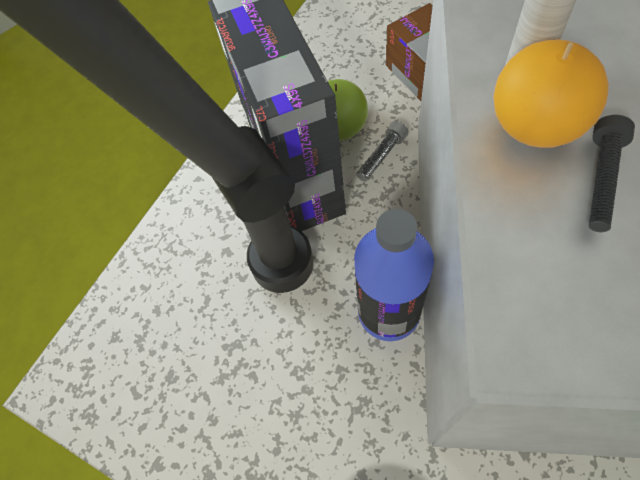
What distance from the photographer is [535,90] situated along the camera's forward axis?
29.7 cm

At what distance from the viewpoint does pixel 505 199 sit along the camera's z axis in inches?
12.84

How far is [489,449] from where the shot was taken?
475mm

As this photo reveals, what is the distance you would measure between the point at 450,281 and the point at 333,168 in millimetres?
207

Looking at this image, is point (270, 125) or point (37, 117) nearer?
point (270, 125)

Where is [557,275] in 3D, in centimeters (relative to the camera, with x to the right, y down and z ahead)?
(13.8, 2.1, 30.1)

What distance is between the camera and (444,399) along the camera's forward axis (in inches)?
14.71

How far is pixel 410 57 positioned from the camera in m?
0.64

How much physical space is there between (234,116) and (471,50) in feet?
1.24

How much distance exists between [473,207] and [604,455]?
0.978 ft

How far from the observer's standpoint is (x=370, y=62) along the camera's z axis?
70.9 centimetres

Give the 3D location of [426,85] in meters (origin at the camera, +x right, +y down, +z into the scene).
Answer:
(0.112, -0.162, 0.543)

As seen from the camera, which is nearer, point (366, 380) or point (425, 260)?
point (425, 260)

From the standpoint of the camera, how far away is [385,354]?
52.7 cm

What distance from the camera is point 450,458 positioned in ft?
1.57

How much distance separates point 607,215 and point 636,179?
4.8cm

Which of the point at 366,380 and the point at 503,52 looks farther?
the point at 366,380
